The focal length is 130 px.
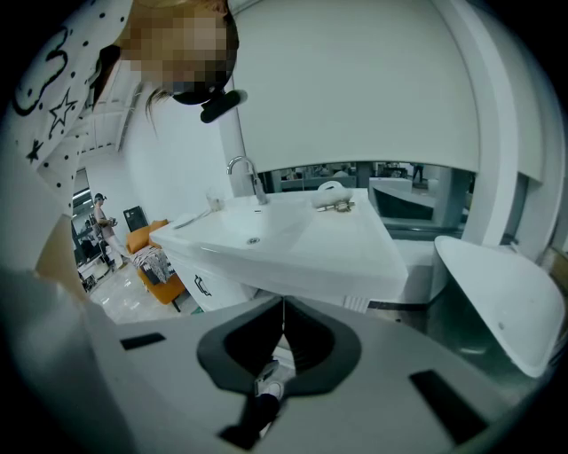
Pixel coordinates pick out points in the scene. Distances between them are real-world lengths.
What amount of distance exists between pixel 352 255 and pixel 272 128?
86.4 cm

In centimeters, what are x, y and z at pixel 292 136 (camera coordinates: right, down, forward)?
(4.3, -54.4, 69.8)

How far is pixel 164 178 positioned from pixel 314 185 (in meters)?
1.642

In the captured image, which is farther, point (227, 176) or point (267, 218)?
point (227, 176)

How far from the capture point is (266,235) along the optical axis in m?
0.598

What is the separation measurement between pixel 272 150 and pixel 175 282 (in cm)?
125.4

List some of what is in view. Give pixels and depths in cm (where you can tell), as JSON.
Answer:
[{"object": "curved chrome tap", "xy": [260, 193], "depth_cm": 62.5}, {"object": "orange seat", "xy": [165, 289]}, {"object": "white shoe", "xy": [269, 383]}]

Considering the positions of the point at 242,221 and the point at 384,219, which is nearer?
the point at 242,221

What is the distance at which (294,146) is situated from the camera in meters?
0.723

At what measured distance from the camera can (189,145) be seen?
2.577ft

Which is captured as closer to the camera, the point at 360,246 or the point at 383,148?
the point at 360,246

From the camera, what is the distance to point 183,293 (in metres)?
1.014

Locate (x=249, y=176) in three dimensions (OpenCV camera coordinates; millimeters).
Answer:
(-269, -401, 954)

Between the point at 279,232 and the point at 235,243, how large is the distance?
236mm

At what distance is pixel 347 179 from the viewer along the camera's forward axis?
3.860ft

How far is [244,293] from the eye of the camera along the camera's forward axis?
15.89 inches

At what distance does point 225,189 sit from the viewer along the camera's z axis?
0.833 metres

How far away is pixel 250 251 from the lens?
26.7 centimetres
